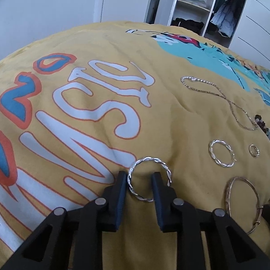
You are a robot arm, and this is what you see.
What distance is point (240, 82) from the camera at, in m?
It's about 0.307 meters away.
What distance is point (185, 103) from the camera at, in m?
It's about 0.173 meters away.
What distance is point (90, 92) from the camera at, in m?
It's about 0.148 meters away.
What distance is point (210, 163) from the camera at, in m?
It's about 0.121 meters away.
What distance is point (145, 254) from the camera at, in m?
It's about 0.066 meters away.
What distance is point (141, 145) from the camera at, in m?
It's about 0.118 meters away.
